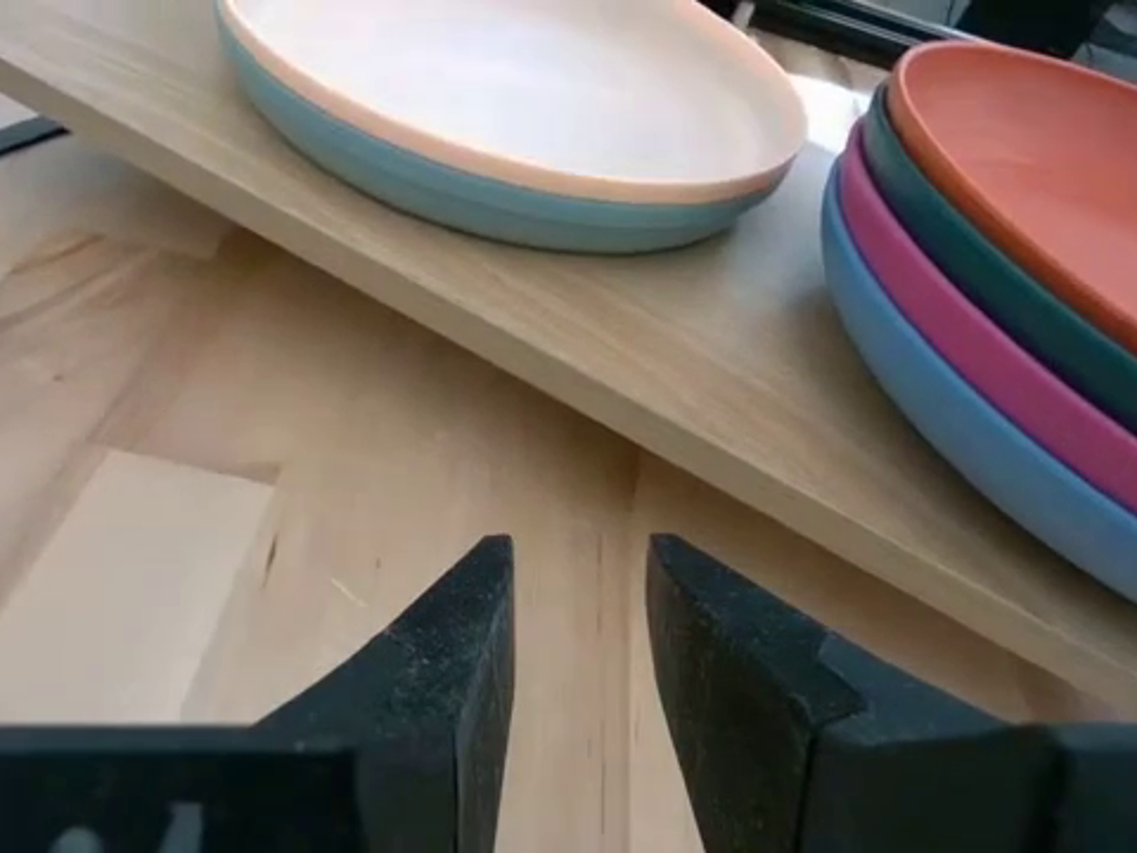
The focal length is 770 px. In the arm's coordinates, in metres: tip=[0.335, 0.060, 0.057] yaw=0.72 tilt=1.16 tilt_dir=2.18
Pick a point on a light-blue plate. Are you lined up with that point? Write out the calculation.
Light-blue plate: at (472, 193)
Going straight down, the gripper lands at: (483, 768)
Offset right in the picture ≈ -0.022 m
Offset up in the picture ≈ 0.110 m
Picture right, in the arm's axes = (cos(yaw), sin(yaw)) = (cos(0.72), sin(0.72)) = (0.752, 0.659)
Picture up, in the arm's axes = (-sin(yaw), cos(yaw)) = (-0.659, 0.752)
Move = offset right × picture right + offset up × picture up = -0.022 × (0.752, 0.659) + 0.110 × (-0.659, 0.752) = (-0.089, 0.068) m
Target = tip + move = (0.335, 0.060) + (-0.089, 0.068) = (0.246, 0.128) m
Length of the move = √((-0.089)² + 0.068²) = 0.112 m
Lined up (within 0.02 m)? 0.112 ≥ 0.02, so no
